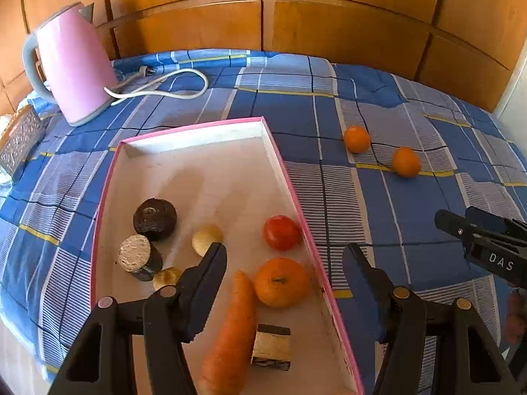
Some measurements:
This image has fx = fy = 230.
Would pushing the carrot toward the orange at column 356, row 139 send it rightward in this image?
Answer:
Yes.
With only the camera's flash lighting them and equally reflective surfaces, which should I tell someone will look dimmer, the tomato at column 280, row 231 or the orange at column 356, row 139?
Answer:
The orange.
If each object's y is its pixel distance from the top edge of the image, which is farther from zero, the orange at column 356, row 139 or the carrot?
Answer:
The carrot.
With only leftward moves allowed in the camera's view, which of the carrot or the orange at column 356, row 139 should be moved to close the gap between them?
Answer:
The orange.
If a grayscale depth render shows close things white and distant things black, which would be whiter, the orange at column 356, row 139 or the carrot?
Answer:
The carrot.
